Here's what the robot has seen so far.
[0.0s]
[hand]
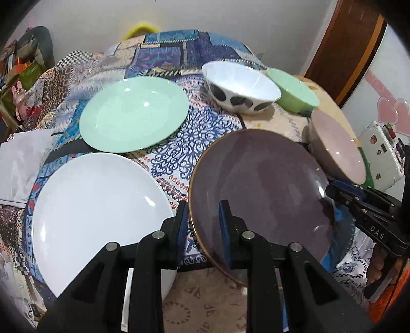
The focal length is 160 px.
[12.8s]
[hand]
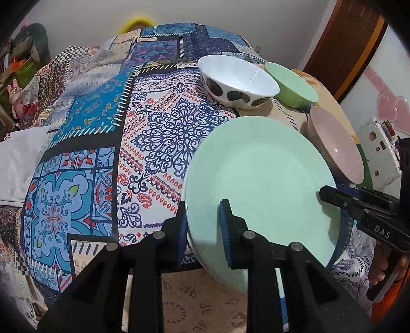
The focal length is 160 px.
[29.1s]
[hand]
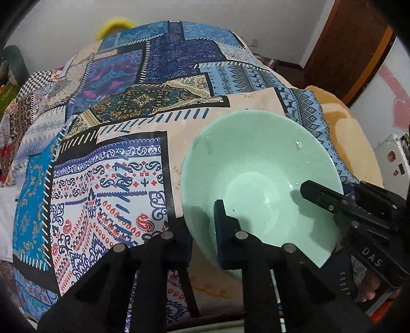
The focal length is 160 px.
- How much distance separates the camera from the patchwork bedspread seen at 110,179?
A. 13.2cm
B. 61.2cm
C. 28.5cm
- A
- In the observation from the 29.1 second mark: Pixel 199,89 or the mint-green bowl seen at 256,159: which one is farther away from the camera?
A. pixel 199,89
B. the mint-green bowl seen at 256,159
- A
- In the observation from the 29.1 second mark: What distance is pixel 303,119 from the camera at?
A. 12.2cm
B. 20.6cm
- B
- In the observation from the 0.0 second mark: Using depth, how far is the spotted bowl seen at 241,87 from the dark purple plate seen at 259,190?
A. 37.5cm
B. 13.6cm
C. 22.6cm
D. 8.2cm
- C
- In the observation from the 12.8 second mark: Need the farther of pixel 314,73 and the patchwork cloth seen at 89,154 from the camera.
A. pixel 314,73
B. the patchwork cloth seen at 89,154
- A
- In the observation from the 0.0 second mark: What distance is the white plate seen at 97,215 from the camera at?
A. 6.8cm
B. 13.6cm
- B
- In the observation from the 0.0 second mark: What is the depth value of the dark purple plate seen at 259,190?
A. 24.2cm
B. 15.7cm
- B
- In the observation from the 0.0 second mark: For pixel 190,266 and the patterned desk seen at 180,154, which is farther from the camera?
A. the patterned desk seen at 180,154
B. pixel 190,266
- A
